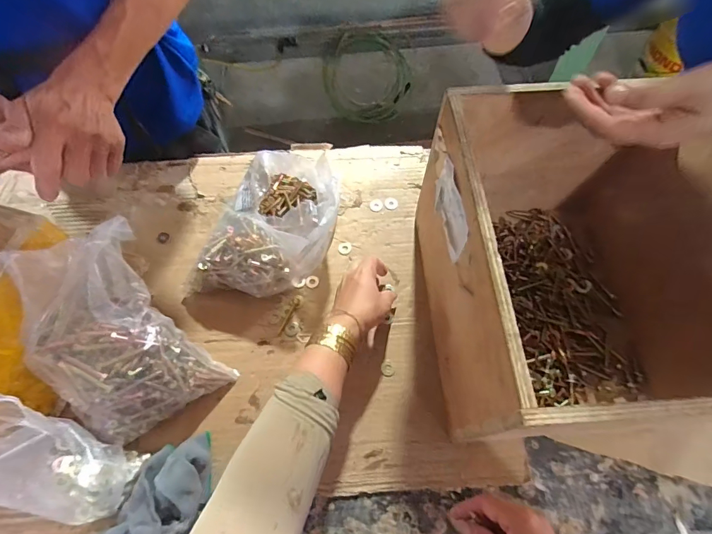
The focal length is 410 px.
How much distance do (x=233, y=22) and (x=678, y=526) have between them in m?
1.507

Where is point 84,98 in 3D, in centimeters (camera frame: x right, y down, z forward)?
(-30.0, -18.6, 44.9)

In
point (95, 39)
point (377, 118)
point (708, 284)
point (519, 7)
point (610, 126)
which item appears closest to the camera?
point (610, 126)

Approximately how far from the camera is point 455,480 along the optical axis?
0.475 m

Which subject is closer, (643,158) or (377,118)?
(643,158)

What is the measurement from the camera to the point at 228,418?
1.644ft

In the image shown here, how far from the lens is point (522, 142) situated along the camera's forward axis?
487 mm

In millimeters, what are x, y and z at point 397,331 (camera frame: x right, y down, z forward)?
(57, 87, 550)

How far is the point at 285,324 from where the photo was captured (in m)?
0.551

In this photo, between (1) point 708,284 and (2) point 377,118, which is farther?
(2) point 377,118

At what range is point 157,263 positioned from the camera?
602 millimetres

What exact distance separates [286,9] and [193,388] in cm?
120.3

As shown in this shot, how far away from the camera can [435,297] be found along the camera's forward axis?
525 millimetres

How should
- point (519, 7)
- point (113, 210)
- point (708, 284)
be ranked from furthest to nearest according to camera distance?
1. point (113, 210)
2. point (519, 7)
3. point (708, 284)

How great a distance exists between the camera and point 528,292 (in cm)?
54.4

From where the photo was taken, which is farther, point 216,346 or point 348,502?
point 216,346

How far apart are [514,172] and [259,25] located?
3.564 feet

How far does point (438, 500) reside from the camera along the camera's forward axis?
1.526 ft

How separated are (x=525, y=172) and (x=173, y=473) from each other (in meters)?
0.552

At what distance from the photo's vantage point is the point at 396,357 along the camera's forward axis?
1.758ft

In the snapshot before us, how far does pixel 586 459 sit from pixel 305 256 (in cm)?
42.4

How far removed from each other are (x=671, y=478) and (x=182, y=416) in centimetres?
58.6

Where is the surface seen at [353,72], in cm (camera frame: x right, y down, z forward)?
(-1.3, -91.7, 191.0)
